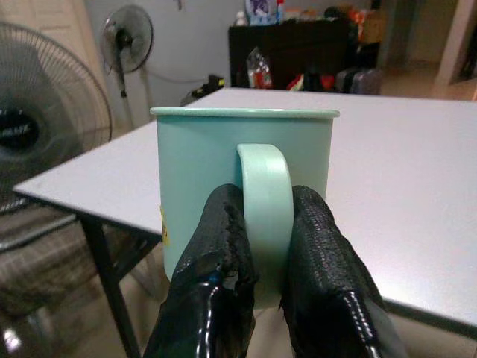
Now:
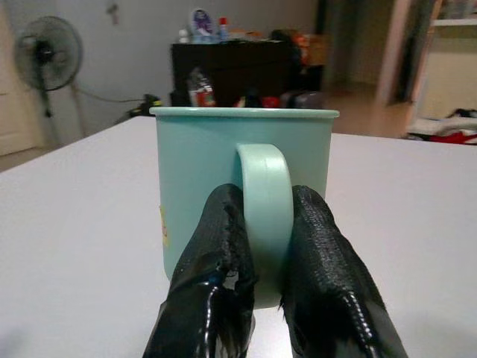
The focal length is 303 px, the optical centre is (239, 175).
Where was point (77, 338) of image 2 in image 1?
hidden
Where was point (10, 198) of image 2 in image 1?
[146, 145]
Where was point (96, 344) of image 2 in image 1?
hidden
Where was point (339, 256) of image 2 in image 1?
on the gripper
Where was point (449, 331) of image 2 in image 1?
out of view
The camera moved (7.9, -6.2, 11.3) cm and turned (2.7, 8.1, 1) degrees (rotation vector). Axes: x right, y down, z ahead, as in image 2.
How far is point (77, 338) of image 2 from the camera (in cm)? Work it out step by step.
Match in image 1: hidden, so can't triangulate
Estimated depth ≈ 23.8 cm
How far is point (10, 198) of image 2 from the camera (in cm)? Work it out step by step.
Match in image 1: (146, 145)
Lens distortion: small
Corrected for the turn = (146, 145) rotated by (-2.7, -8.1, -1) degrees = (97, 160)
Shift in x = 97 - 10 = 87 px
Pixels from centre = 97 - 239 = -142 px
Depth = (focal length × move right - pixels from centre × move ahead) / shift = (303 × 7.9 - (-142) × 11.3) / 87 = (2393.7 - (-1604.6)) / 87 = 3998.3 / 87 = 46.0 cm
